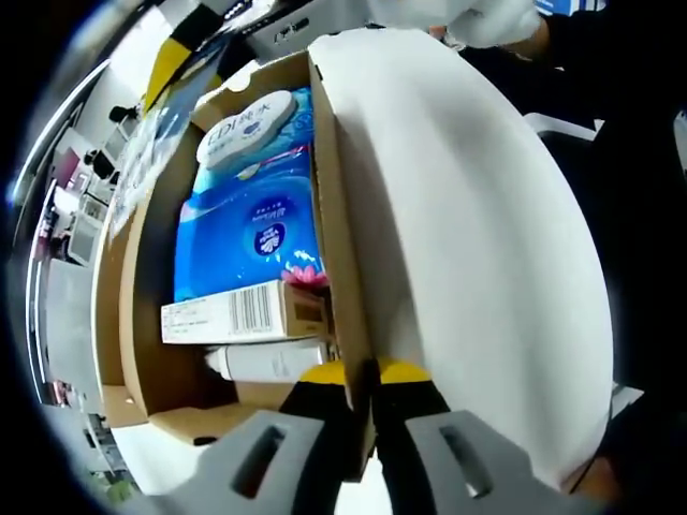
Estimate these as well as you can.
1. Depth-wise, point (309, 383) or point (497, 390): which comes first?
A. point (309, 383)
B. point (497, 390)
A.
2. Depth estimate for point (290, 220), please.
A. 12 centimetres
B. 7 centimetres
C. 22 centimetres
D. 40 centimetres
A.
3. What's the straight distance from point (275, 322) over to point (290, 220)?
A. 6 centimetres
B. 3 centimetres
A.
4. What's the distance from my viewpoint to point (341, 289)?
A. 9 centimetres
B. 72 centimetres
C. 37 centimetres
D. 19 centimetres
A.
5. Looking at this photo, what's the depth of point (485, 358)?
A. 13 centimetres
B. 25 centimetres
A.
6. Compared to point (275, 322), how much farther from the lens is point (222, 214)?
A. 7 centimetres
B. 4 centimetres
C. 2 centimetres
D. 1 centimetre
B.
